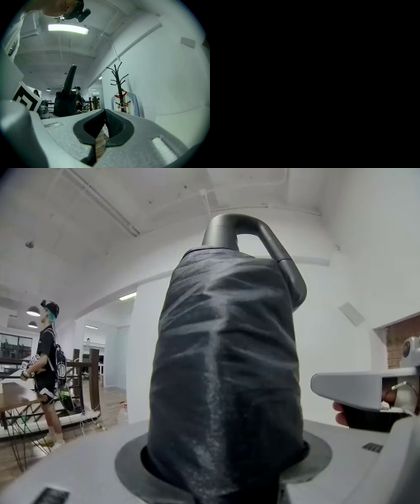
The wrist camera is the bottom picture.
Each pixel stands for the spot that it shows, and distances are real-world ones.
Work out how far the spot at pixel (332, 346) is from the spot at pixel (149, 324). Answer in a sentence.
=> They're about 186.7 centimetres apart.
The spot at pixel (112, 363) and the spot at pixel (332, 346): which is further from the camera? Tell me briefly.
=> The spot at pixel (112, 363).
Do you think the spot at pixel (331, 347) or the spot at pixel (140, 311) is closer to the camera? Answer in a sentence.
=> The spot at pixel (331, 347) is the nearer one.
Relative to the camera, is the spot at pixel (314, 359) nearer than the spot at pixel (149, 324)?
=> Yes
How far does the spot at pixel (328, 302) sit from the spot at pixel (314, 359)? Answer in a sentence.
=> That's roughly 55.2 centimetres.
